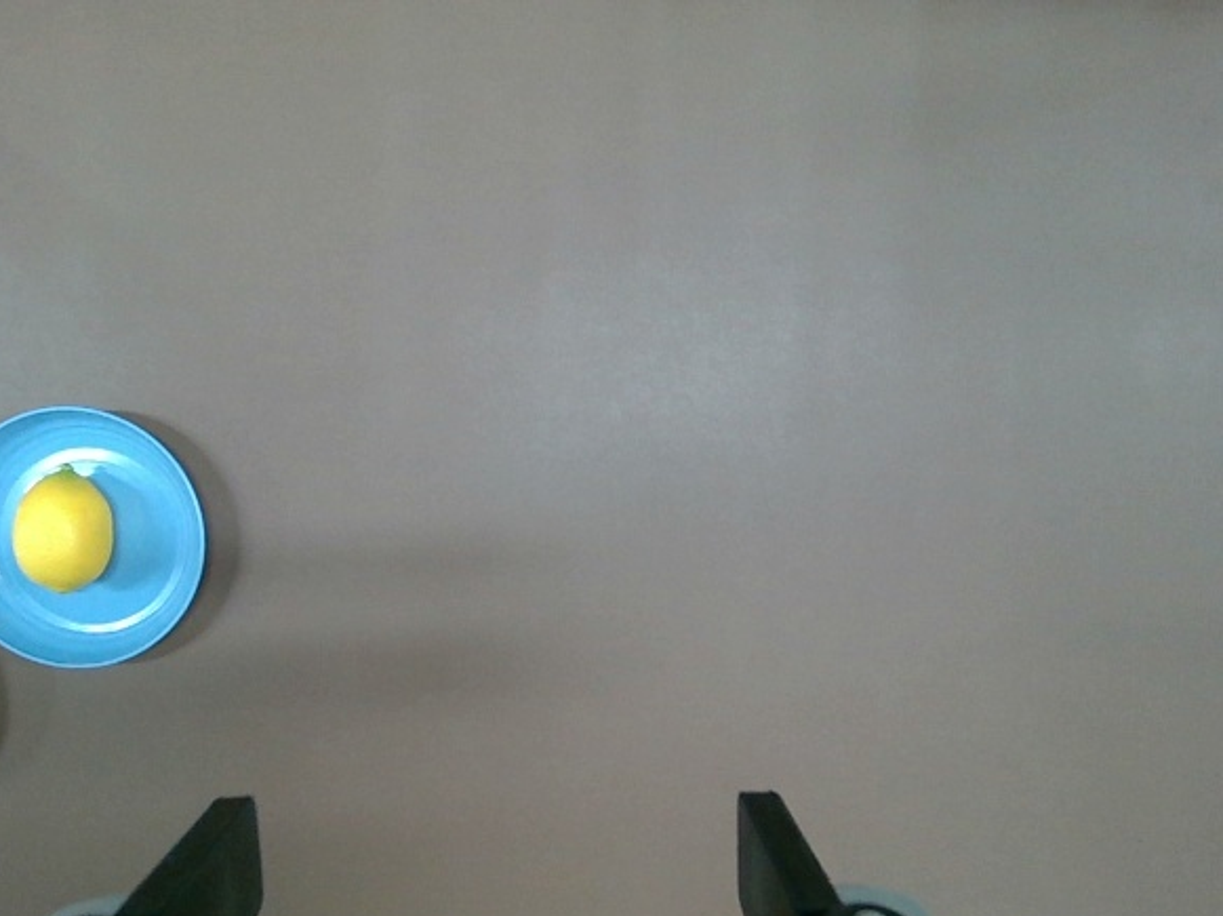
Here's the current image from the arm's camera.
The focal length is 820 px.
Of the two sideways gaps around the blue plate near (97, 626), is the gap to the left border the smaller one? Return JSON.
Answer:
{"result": "yes"}
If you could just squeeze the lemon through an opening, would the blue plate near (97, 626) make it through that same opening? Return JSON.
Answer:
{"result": "no"}
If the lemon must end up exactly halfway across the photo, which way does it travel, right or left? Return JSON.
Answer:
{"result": "right"}
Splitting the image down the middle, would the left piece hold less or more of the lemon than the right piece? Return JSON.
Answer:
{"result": "more"}
